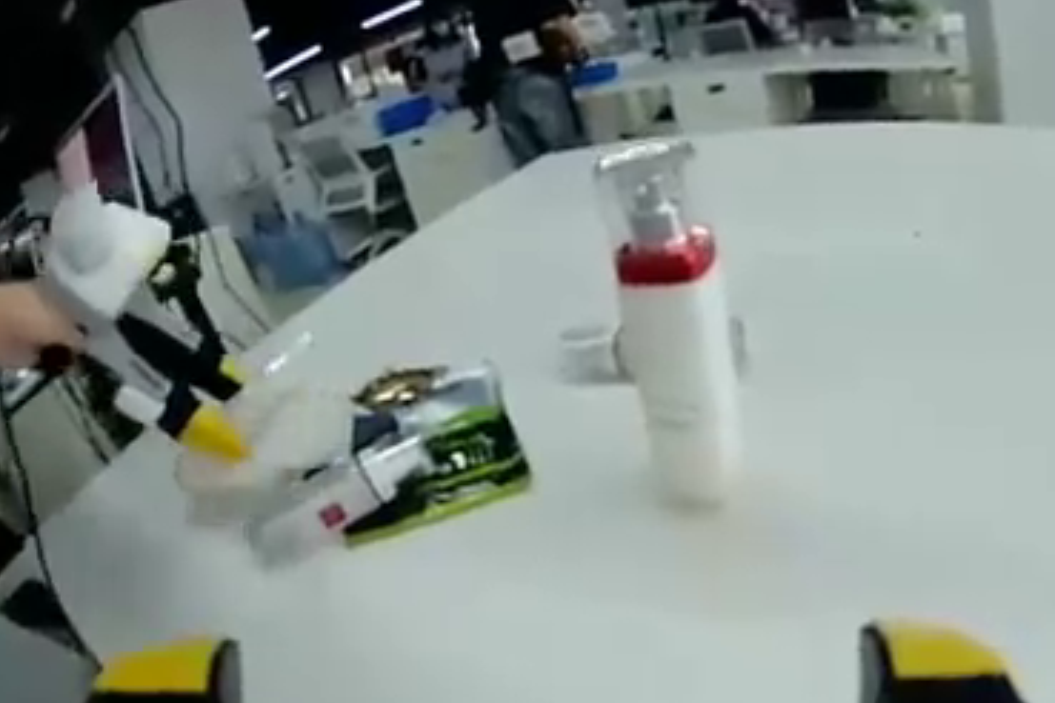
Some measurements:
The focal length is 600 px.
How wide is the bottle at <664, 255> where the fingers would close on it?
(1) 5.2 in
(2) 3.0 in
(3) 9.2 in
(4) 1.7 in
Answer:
(4)
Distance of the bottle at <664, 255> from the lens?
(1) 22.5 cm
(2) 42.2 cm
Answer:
(1)
